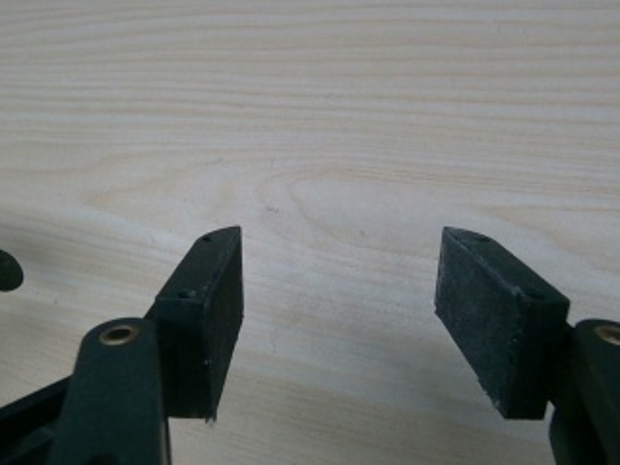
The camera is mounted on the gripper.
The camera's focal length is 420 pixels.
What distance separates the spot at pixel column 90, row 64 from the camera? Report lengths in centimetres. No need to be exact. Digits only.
23

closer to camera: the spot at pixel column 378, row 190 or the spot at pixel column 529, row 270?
spot at pixel column 529, row 270

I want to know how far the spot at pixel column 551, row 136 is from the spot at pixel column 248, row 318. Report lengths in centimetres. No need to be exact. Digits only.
13

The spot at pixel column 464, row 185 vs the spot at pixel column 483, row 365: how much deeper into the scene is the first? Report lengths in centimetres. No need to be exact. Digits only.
7

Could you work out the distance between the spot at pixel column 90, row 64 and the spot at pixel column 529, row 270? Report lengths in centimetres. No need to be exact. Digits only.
24

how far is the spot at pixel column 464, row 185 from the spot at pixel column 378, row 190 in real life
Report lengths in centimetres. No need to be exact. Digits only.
3

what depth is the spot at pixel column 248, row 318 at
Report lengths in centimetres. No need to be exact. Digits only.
14

